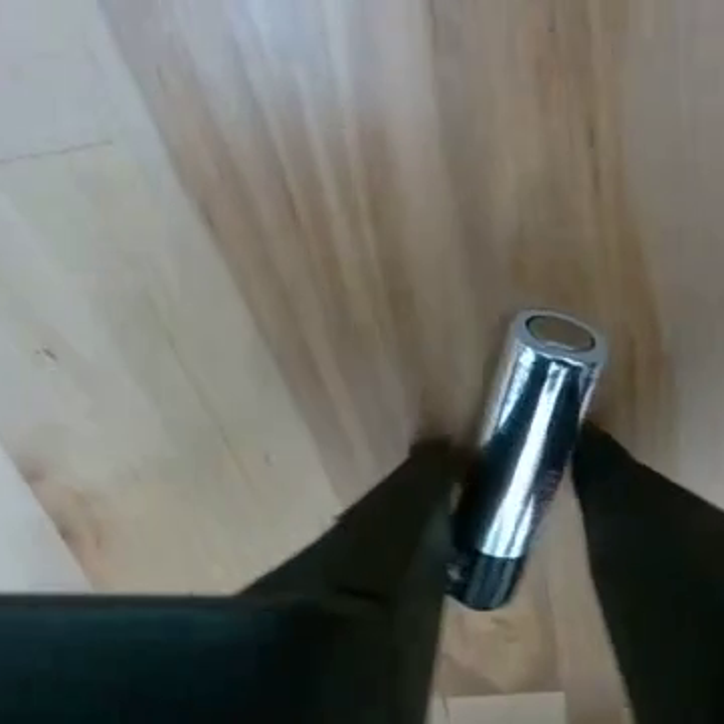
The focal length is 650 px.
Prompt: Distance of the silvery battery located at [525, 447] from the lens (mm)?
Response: It's roughly 81 mm from the lens.

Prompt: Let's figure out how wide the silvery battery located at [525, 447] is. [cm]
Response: It's about 1.1 cm across.

